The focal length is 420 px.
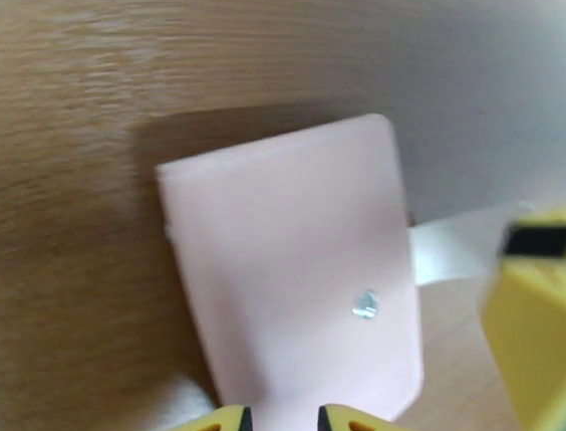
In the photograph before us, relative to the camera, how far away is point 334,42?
4.91 inches

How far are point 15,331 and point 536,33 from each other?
282 millimetres

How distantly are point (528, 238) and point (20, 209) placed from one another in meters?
0.130

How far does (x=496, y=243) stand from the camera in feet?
0.395

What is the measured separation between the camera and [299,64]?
119 mm

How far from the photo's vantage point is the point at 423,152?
0.488ft

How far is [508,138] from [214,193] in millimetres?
155

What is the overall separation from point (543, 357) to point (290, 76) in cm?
9.7

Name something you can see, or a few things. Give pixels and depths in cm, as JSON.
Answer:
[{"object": "card holder", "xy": [290, 272], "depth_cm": 11.1}, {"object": "small metal snap stud", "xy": [365, 302], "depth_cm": 12.7}]

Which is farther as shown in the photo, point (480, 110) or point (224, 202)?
point (480, 110)

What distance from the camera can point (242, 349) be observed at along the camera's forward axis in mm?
104

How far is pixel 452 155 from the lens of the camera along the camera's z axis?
15.8 cm

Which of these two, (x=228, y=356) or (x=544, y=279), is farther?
(x=228, y=356)

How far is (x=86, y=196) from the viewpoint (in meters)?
0.092

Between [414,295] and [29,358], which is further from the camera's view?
[414,295]

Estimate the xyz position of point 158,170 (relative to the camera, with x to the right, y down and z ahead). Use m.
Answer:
(-0.031, -0.011, 0.101)

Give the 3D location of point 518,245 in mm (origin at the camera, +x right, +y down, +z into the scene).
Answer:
(65, 9, 105)

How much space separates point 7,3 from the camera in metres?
0.075
